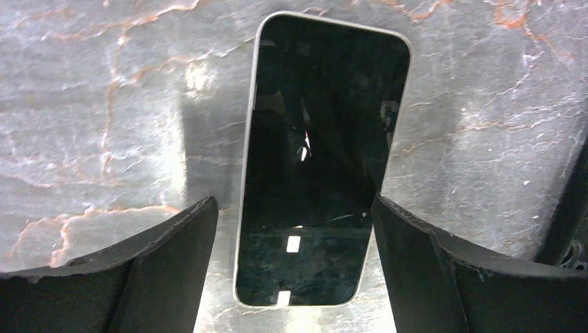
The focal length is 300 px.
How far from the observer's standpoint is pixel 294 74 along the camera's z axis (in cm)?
13.7

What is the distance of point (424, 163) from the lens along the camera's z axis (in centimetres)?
16.0

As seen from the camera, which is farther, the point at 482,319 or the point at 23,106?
the point at 23,106

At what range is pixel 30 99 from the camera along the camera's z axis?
5.03 inches

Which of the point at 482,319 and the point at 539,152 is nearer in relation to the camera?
the point at 482,319

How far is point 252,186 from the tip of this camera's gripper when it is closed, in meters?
0.02

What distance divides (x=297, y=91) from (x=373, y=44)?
0.04 metres

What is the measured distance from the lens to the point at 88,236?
0.492 feet

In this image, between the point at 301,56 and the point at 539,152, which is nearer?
the point at 301,56

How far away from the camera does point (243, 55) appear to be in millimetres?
133

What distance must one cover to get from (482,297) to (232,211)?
0.387ft

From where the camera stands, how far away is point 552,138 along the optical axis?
0.16 metres

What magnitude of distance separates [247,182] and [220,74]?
5.2 centimetres

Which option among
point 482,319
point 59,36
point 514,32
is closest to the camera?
point 482,319

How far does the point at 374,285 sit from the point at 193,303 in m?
0.11

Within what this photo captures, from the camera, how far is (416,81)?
0.14m

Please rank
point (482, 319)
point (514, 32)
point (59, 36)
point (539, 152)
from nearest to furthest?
1. point (482, 319)
2. point (59, 36)
3. point (514, 32)
4. point (539, 152)

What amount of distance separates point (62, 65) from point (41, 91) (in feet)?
0.05

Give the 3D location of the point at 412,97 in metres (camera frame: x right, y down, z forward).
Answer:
(0.056, -0.034, 0.148)

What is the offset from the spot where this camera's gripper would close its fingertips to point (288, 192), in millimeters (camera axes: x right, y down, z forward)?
(-4, -6, 5)

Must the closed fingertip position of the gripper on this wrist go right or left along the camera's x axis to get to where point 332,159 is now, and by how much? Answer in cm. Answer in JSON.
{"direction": "right", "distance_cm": 1.9}

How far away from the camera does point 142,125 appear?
5.37 inches

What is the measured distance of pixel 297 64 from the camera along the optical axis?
0.14 metres

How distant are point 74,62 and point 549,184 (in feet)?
0.83

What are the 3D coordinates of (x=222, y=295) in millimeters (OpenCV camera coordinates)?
(-44, 73, 170)

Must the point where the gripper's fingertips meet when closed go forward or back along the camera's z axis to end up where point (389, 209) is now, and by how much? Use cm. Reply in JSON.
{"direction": "back", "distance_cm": 2.6}

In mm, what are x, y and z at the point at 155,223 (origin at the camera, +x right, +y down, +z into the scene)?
(-73, 29, 152)
